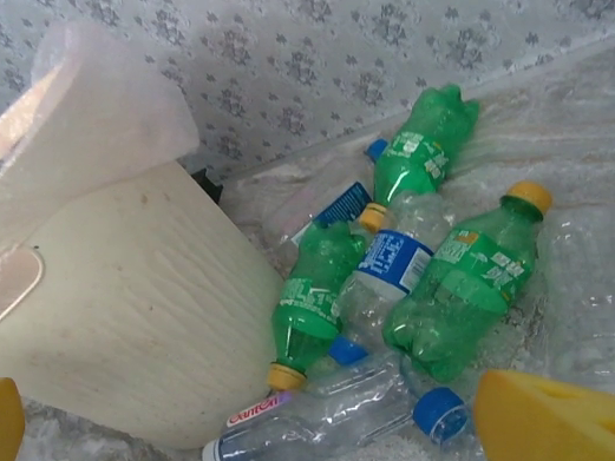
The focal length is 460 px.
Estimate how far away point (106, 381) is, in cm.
33.9
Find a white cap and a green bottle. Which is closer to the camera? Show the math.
White cap: at (211, 458), depth ≈ 37.0 cm
Green bottle: at (476, 274), depth ≈ 30.9 cm
Comparison: 30.9 < 37.0
Closer: green bottle
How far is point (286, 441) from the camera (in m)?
0.334
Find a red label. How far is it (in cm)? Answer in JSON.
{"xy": [274, 401], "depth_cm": 35.5}
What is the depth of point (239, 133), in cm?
68.4
